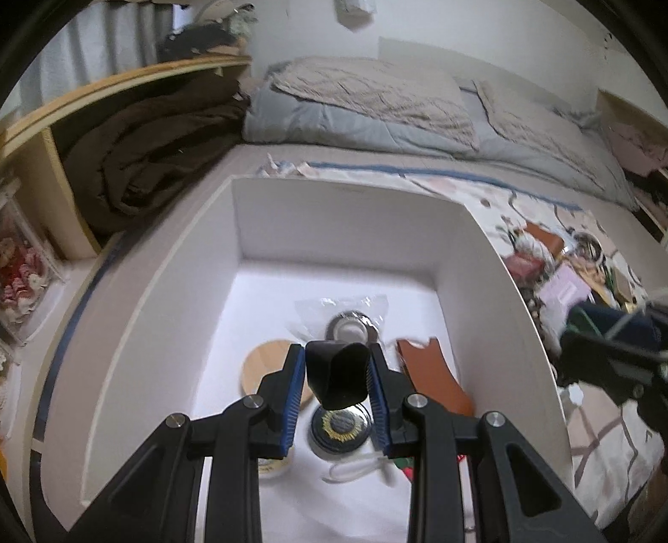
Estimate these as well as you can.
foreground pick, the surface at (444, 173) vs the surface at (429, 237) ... surface at (429, 237)
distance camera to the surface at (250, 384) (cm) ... 19.9
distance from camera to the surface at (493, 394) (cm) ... 17.3
